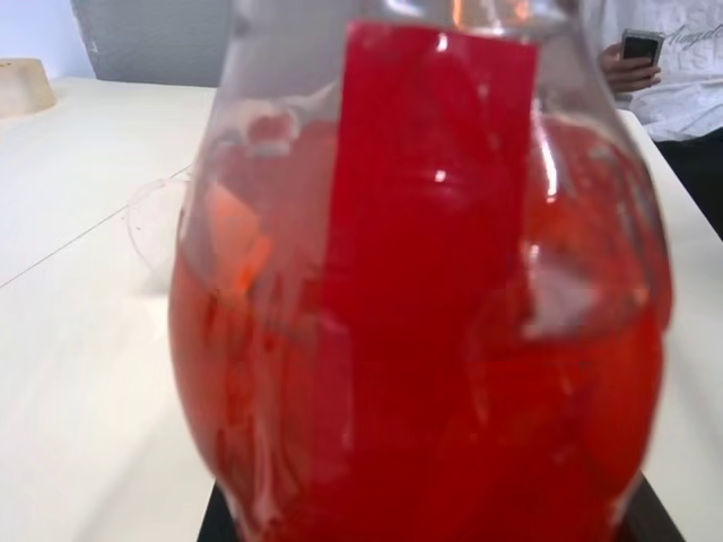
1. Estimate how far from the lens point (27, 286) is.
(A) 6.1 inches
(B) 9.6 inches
B
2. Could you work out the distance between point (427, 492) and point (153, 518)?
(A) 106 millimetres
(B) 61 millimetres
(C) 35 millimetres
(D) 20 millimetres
A
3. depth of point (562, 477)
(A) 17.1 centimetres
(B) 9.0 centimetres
B
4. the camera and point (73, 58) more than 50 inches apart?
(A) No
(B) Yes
A
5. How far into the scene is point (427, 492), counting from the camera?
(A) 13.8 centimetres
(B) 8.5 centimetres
B
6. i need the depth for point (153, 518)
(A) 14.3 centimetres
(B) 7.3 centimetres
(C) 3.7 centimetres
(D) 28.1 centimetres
A
